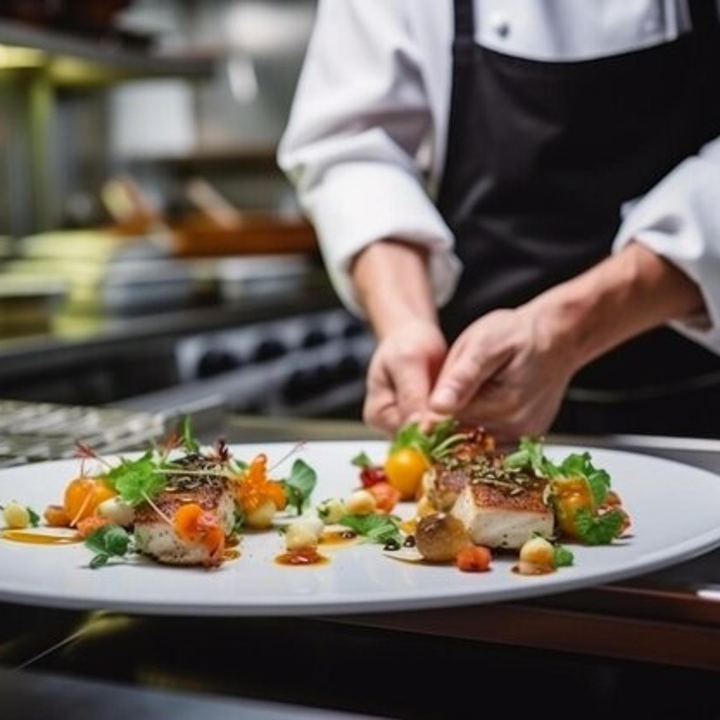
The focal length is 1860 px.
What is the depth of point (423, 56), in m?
1.505
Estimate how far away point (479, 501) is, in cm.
95.0
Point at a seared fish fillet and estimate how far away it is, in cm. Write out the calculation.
Location: (168, 505)
Edge pixels: (149, 556), (223, 475)
Span in the image = √((223 - 149)² + (556 - 475)²) = 110 px
Actual span ≈ 5.5 cm
Depth = focal length × actual span / span in the image = 1860 × 5.5 / 110 = 93.0 cm
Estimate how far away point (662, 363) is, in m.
1.506
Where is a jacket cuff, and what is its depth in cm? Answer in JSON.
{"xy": [707, 247], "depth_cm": 128.4}
